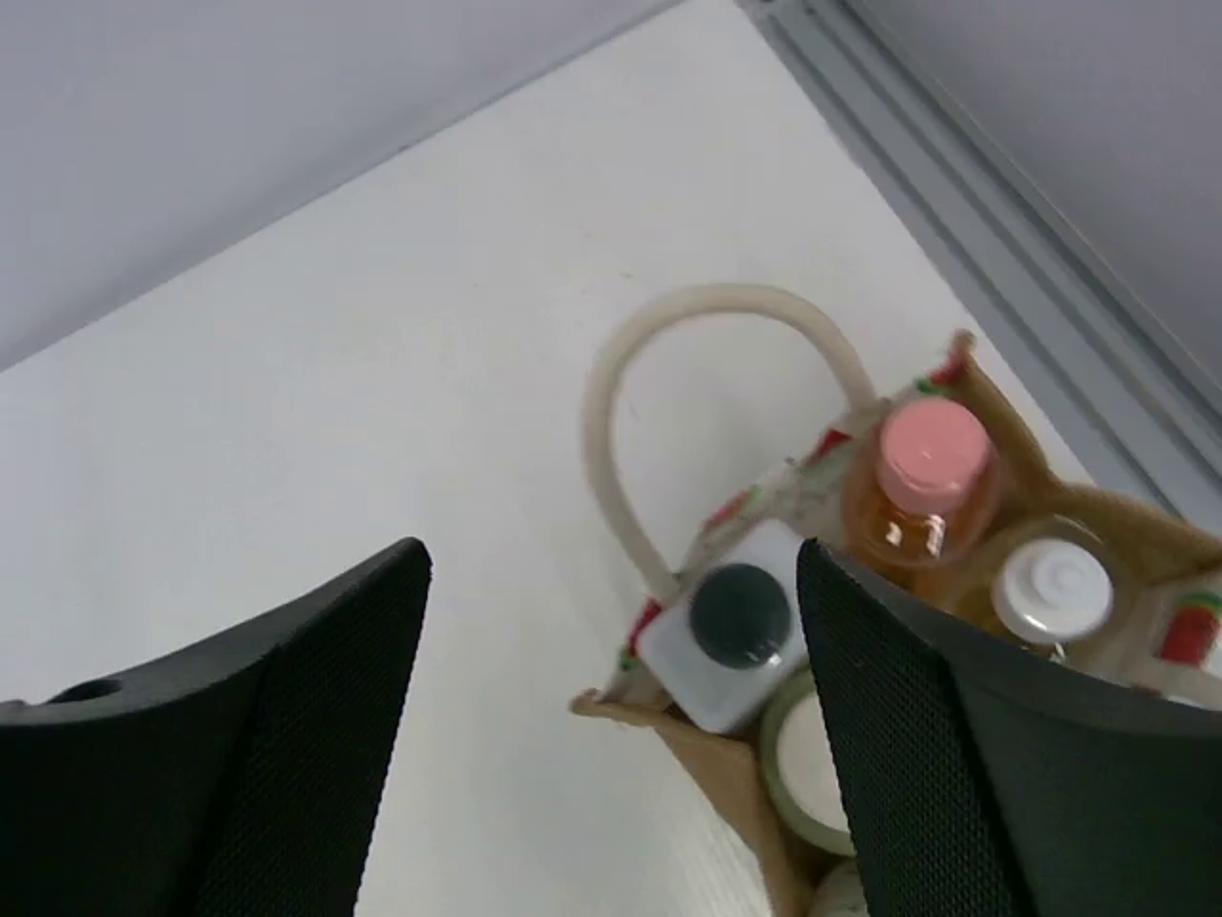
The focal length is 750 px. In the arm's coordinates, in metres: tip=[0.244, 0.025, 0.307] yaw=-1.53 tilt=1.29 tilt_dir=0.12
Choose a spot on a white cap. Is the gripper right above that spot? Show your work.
White cap: pixel (1051, 587)
Going straight down, the gripper lands at: (715, 640)
Offset right in the picture ≈ 0.105 m
Offset up in the picture ≈ 0.010 m
Picture right, in the arm's axes = (cos(yaw), sin(yaw)) = (cos(-1.53), sin(-1.53)) = (0.041, -0.999)
Picture up, in the arm's axes = (-sin(yaw), cos(yaw)) = (0.999, 0.041)
Move = offset right × picture right + offset up × picture up = 0.105 × (0.041, -0.999) + 0.010 × (0.999, 0.041) = (0.014, -0.104) m
Goal = tip + move = (0.244, 0.025) + (0.014, -0.104) = (0.258, -0.079) m
Distance to move = √(0.014² + (-0.104)²) = 0.105 m
Lined up (within 0.02 m)? 0.105 ≥ 0.02, so no
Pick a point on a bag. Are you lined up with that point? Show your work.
Bag: pixel (1159, 549)
Going straight down, the gripper lands at: (715, 640)
Offset right in the picture ≈ 0.149 m
Offset up in the picture ≈ 0.026 m
Picture right, in the arm's axes = (cos(yaw), sin(yaw)) = (cos(-1.53), sin(-1.53)) = (0.041, -0.999)
Picture up, in the arm's axes = (-sin(yaw), cos(yaw)) = (0.999, 0.041)
Move = offset right × picture right + offset up × picture up = 0.149 × (0.041, -0.999) + 0.026 × (0.999, 0.041) = (0.032, -0.148) m
Goal = tip + move = (0.244, 0.025) + (0.032, -0.148) = (0.276, -0.123) m
Distance to move = √(0.032² + (-0.148)²) = 0.151 m
Lined up (within 0.02 m)? 0.151 ≥ 0.02, so no
